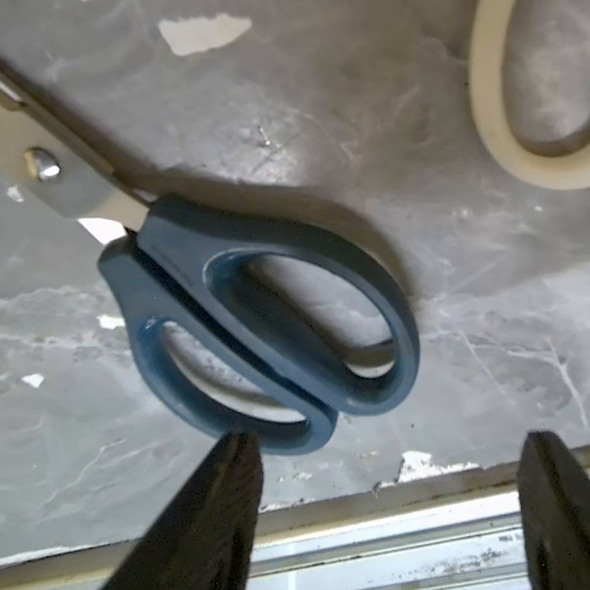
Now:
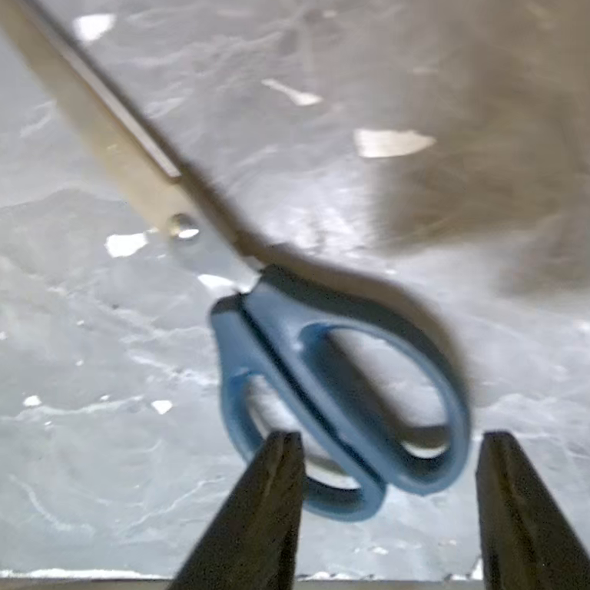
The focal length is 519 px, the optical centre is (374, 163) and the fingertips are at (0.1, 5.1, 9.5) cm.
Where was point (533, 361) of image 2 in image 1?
[418, 258]
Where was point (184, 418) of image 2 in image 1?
[63, 387]
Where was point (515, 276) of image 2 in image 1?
[380, 170]
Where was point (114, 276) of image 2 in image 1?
out of view
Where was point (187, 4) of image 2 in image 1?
out of view
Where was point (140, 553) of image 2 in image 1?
[62, 528]
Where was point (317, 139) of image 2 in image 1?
[114, 42]
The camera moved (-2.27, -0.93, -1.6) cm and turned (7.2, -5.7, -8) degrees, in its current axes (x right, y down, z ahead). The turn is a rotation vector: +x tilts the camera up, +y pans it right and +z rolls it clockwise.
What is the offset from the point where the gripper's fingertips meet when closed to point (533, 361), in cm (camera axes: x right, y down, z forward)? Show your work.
Match in image 1: (418, 258)
Lens distortion: small
Corrected for the turn = (418, 258) rotated by (-7.2, 5.7, 8) degrees = (454, 338)
Shift in x = 454 - 533 = -79 px
Pixels from centre = 454 - 374 = 80 px
Depth = (focal length × move right - pixels from centre × move ahead) / shift = (519 × (-2.27) - 80 × (-1.6)) / (-79) = (-1178.13 - (-128)) / (-79) = -1050.13 / (-79) = 13.3 cm
Right of the camera ≈ 4.1 cm
Down from the camera ≈ 4.7 cm
Offset = (right, down, depth) - fingertips = (4.1, 4.7, 13.3) - (0.1, 5.1, 9.5) = (4.0, -0.4, 3.8) cm
Between the fingers? no
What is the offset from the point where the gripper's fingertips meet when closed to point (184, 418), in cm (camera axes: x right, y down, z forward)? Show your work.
Match in image 1: (63, 387)
Lens distortion: small
Corrected for the turn = (63, 387) rotated by (-7.2, 5.7, 8) degrees = (82, 410)
Shift in x = 82 - 184 = -102 px
Pixels from centre = 82 - 374 = -292 px
Depth = (focal length × move right - pixels from centre × move ahead) / shift = (519 × (-2.27) - (-292) × (-1.6)) / (-102) = (-1178.13 - 467.2) / (-102) = -1645.33 / (-102) = 16.1 cm
Right of the camera ≈ -5.9 cm
Down from the camera ≈ 7.4 cm
Offset = (right, down, depth) - fingertips = (-5.9, 7.4, 16.1) - (0.1, 5.1, 9.5) = (-6.0, 2.3, 6.6) cm
Between the fingers? no
